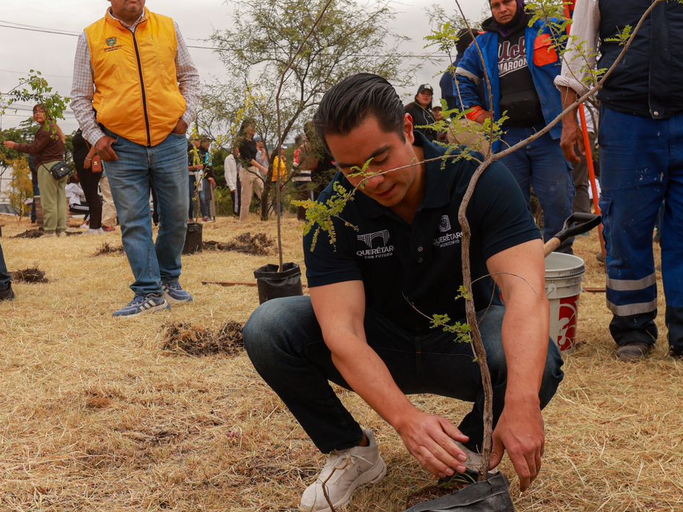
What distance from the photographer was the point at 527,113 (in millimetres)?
4556

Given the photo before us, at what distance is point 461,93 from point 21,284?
3.78 metres

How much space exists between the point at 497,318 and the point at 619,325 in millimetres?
1884

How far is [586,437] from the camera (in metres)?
2.65

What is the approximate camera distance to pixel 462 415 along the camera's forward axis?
2.92m

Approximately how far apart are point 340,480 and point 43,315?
3.23 meters

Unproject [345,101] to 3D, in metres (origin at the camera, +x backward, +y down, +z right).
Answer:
(-1.80, -0.37, 0.01)

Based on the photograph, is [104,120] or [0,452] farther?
[104,120]

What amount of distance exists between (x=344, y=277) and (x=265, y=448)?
895 millimetres

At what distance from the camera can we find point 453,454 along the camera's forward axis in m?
1.68

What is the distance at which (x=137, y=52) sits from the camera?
4.58m

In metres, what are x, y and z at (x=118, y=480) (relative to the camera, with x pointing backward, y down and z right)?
(-2.38, 0.70, -0.69)

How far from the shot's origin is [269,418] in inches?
115

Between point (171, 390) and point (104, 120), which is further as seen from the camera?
point (104, 120)

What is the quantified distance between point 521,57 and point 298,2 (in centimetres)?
1182

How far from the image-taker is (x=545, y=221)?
461 cm

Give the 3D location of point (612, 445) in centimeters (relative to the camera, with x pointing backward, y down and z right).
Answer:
(-259, 64, 91)

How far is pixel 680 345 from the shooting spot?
3549 mm

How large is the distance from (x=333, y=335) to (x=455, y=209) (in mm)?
471

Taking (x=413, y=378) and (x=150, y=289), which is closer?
(x=413, y=378)

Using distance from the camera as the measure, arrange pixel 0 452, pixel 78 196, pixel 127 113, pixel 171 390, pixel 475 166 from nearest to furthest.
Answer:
pixel 475 166 < pixel 0 452 < pixel 171 390 < pixel 127 113 < pixel 78 196

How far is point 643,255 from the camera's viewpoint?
364 cm

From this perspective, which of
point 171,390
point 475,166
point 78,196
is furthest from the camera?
point 78,196
